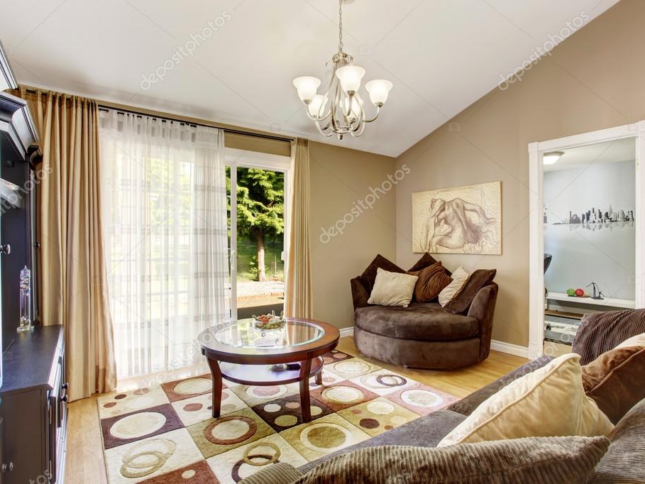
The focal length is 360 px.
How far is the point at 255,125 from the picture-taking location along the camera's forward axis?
3.83 m

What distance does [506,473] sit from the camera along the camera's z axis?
1.92 ft

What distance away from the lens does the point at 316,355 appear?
7.92 feet

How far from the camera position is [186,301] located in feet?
11.3

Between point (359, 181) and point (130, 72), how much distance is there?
2.83 meters

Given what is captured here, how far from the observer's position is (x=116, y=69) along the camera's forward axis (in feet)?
9.10

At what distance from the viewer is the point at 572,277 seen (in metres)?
5.35

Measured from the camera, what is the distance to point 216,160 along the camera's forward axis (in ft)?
11.8

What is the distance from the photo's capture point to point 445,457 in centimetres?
61

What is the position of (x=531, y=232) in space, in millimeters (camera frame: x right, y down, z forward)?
(2135, -98, 3693)

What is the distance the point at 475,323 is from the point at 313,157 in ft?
8.34

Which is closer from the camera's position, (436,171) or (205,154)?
(205,154)

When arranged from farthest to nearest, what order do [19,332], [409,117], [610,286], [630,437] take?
[610,286]
[409,117]
[19,332]
[630,437]

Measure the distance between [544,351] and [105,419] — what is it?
3930 millimetres

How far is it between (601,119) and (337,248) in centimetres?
291

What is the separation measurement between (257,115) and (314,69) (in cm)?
78

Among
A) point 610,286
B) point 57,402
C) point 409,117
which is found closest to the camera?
point 57,402

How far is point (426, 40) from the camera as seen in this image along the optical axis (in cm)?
312

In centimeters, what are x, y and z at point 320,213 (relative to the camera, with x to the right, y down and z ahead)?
(-2, -34, 442)

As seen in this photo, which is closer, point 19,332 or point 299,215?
point 19,332

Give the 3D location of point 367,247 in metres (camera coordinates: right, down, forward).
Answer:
(0.61, 0.07, 4.87)

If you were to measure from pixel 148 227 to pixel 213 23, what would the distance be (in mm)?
1736

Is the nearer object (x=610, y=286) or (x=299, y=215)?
(x=299, y=215)
